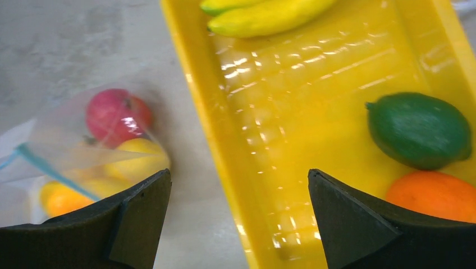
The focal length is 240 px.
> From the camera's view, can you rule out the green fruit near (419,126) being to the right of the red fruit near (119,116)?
no
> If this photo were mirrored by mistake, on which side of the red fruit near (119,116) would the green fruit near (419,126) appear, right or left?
left
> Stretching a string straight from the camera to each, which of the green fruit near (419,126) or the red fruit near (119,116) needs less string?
the green fruit
